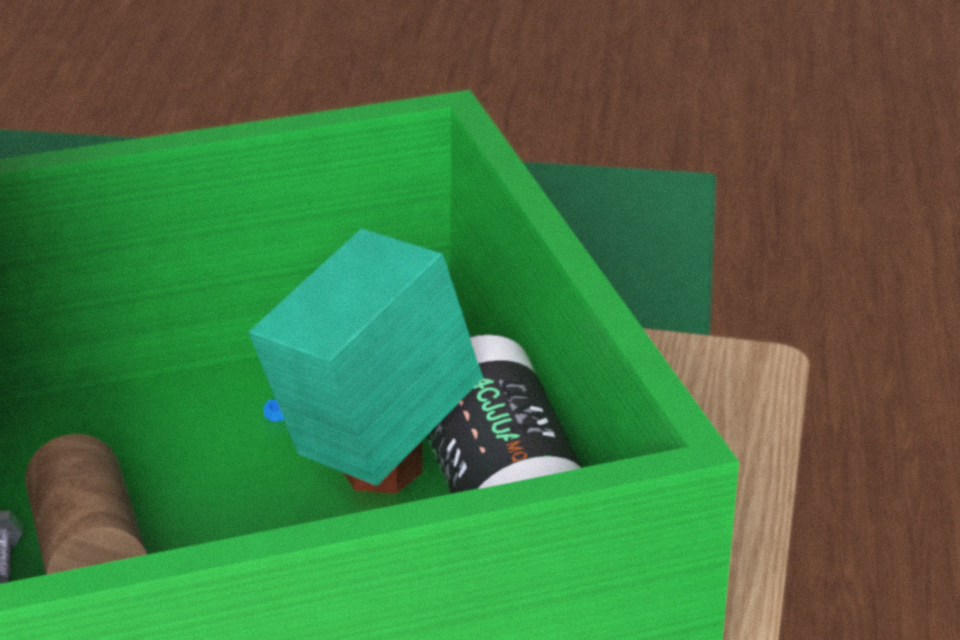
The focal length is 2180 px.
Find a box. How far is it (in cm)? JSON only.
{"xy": [368, 355], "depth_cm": 80.7}
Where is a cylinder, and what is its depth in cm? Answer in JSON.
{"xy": [81, 505], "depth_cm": 84.3}
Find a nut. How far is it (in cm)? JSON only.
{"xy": [273, 411], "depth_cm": 98.3}
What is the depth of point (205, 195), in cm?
97.4
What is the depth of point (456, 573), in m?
0.753
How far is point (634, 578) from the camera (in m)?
0.783
